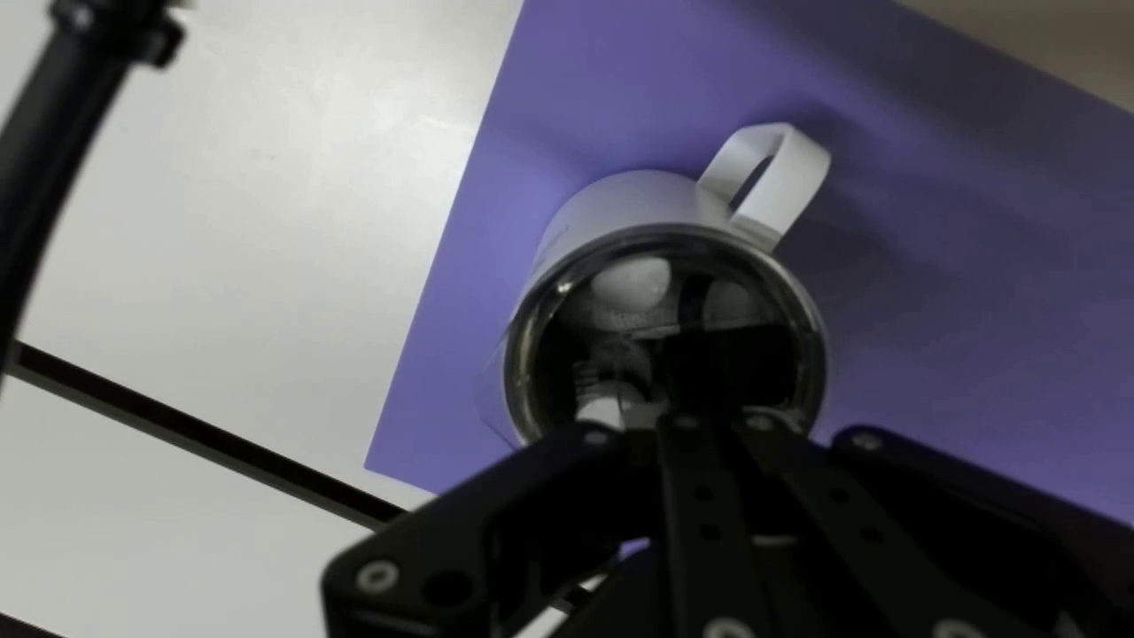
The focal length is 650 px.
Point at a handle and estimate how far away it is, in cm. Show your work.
Pixel: (781, 193)
Endpoints: (732, 219), (798, 131)
Apparent size = √((798 - 732)² + (219 - 131)²) = 110 px
Physical size ≈ 2.9 cm
Distance = focal length × physical size / apparent size = 650 × 2.9 / 110 = 17.1 cm
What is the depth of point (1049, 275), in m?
0.249
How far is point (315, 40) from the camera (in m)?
0.236
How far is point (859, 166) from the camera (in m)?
0.238
